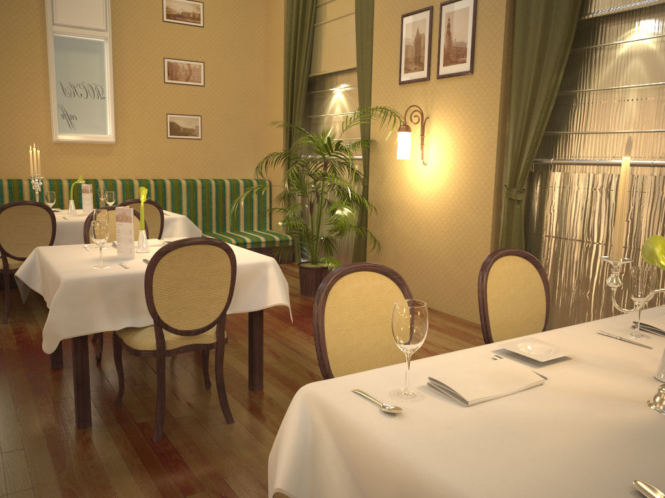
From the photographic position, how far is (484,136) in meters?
4.55

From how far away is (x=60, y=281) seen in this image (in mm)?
2642

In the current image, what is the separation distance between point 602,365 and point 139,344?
1.98 meters

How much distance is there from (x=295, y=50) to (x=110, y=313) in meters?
5.08

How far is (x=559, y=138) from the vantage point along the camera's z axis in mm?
4243

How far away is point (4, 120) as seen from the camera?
6.08 metres

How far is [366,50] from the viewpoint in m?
5.79

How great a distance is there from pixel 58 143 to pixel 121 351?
14.1 feet

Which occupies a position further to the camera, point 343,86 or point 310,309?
point 343,86

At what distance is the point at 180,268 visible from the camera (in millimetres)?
2601

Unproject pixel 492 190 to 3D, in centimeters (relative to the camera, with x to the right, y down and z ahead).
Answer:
(125, -46, 451)

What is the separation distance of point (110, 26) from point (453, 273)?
4.68 m

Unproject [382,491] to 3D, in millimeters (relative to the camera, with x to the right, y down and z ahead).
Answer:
(100, 482, 1141)

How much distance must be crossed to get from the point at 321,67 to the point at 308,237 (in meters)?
2.39

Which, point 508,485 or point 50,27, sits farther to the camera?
point 50,27

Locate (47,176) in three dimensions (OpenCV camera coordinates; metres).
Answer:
(-3.16, -0.81, 6.37)

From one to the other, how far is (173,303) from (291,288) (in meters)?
3.26

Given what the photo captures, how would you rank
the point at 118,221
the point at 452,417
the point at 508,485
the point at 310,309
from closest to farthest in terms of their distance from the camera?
the point at 508,485, the point at 452,417, the point at 118,221, the point at 310,309

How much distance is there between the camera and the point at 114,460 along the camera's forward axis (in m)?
2.49

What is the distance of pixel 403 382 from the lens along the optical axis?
1.47 meters

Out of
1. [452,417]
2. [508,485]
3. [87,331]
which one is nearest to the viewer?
[508,485]

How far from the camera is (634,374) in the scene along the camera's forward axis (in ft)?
5.10
